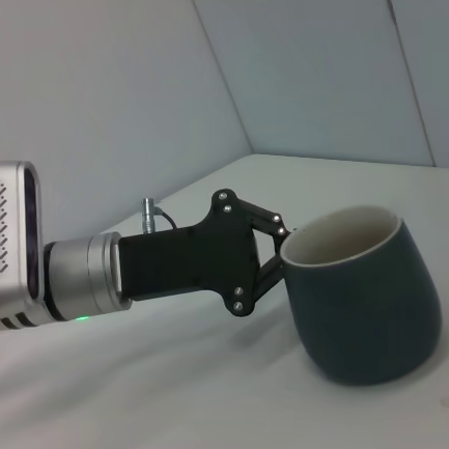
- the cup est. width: 9.0 centimeters.
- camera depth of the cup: 37.4 centimeters.
